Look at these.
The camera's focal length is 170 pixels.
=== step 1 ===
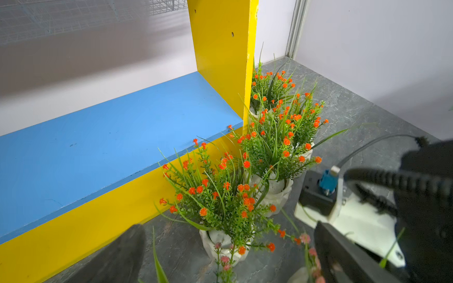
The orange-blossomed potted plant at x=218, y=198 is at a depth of 224 mm.
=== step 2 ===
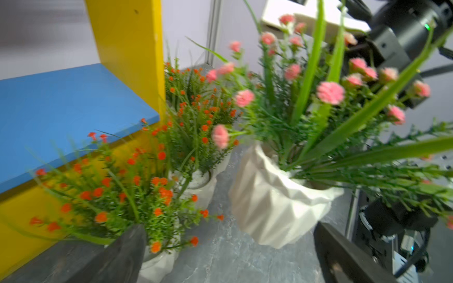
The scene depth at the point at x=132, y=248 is 87 mm.
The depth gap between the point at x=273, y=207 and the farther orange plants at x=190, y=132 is 118 mm.
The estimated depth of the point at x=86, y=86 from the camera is 295 mm.
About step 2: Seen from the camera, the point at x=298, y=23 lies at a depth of 139 mm.
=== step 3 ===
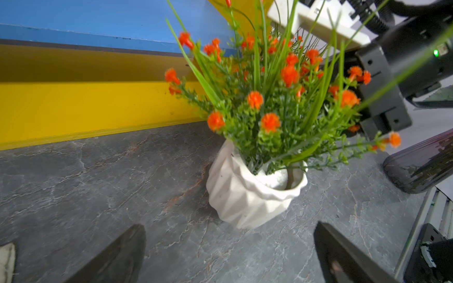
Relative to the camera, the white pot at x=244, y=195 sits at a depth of 160 mm.
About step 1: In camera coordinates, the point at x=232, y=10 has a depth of 220 mm.
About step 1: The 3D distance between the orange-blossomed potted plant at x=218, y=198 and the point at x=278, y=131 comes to 137 mm.
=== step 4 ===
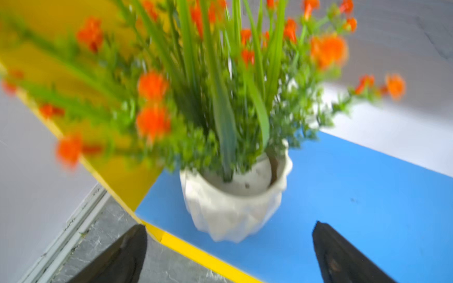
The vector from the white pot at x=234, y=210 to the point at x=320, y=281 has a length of 114 mm.
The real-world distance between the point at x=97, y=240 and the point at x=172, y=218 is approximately 194 mm.
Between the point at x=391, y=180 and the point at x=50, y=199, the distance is 483 mm.
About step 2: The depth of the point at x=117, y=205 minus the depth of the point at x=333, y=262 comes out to 93 mm.
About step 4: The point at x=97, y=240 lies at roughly 279 mm from the camera.
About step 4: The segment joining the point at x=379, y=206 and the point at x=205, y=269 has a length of 246 mm.
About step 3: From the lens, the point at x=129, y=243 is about 83 mm away.
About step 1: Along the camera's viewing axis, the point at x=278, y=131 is 282 mm out.
